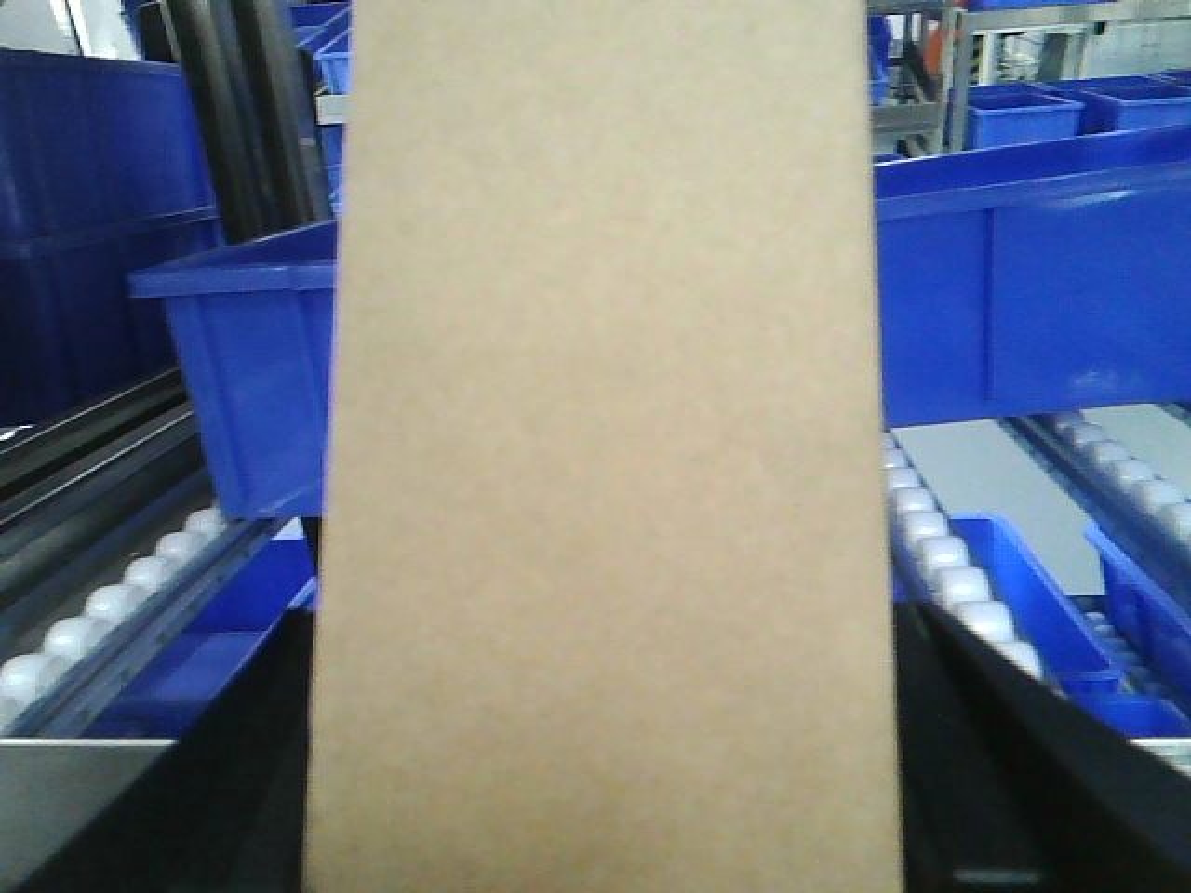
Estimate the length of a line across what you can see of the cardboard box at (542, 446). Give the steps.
Real span ~ 4.7 cm
Endpoints: (330, 446), (881, 446)
Span in pixels = 881 - 330 = 551 px
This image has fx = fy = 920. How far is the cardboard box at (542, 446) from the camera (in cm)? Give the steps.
Distance from the camera = focal length * real span / span in pixels = 920 * 4.7 / 551 = 7.8 cm
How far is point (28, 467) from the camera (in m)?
0.78
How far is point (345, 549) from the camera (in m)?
0.08
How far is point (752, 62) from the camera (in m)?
0.08
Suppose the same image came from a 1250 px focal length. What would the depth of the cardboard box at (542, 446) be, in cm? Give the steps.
Distance from the camera = focal length * real span / span in pixels = 1250 * 4.7 / 551 = 10.7 cm
